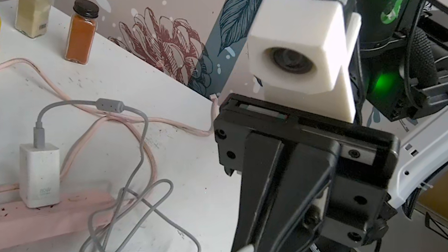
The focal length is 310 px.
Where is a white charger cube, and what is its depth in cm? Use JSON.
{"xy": [39, 161], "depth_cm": 32.1}
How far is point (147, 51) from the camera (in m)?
0.810
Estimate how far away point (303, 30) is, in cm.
10.9
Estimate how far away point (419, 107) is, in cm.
24.0
